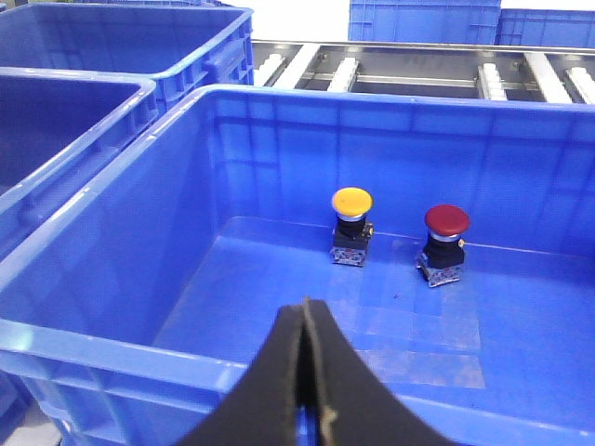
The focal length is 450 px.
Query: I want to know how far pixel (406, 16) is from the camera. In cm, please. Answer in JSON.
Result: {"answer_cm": 105.8}
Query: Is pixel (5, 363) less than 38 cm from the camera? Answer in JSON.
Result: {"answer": true}
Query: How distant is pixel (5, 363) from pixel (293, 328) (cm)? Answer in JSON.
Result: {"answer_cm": 19.6}
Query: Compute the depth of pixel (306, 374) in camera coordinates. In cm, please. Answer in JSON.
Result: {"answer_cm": 9.5}
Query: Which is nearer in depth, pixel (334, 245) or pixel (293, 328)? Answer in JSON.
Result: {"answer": "pixel (293, 328)"}
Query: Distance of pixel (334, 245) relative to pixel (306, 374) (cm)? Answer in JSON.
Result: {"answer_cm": 35.5}
